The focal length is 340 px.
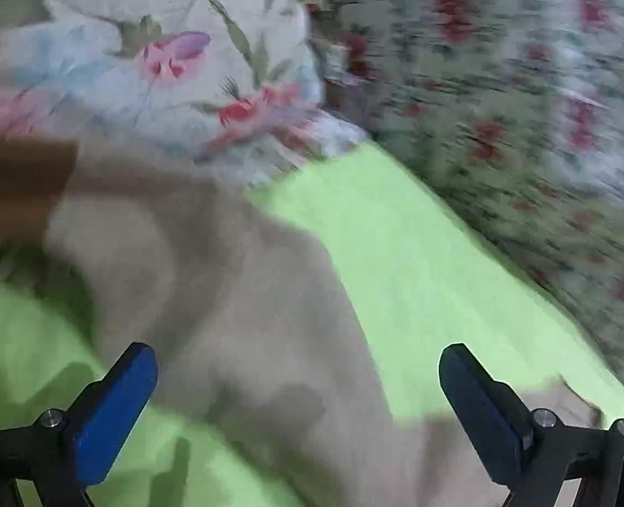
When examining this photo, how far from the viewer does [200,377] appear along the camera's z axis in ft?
0.524

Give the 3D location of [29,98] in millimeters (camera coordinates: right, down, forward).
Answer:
(-118, -65, 95)

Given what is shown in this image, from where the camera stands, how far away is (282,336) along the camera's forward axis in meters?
0.177

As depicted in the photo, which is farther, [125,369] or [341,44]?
[341,44]

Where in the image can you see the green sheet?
(3, 373)

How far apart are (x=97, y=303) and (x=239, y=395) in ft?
0.292

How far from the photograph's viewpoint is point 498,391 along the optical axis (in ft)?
0.240

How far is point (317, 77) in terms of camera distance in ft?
0.751

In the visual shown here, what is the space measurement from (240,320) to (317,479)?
0.095 metres

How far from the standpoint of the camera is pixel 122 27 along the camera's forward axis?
0.115 metres

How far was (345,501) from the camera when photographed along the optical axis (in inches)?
5.70

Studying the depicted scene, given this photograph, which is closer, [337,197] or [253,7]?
[253,7]

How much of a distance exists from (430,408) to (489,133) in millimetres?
229

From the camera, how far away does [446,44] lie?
0.751 ft

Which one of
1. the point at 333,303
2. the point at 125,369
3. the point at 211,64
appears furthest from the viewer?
the point at 333,303

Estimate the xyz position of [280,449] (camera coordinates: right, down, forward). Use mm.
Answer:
(-15, 101, 156)

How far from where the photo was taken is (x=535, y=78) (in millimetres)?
204

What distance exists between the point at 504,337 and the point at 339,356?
8.02 inches
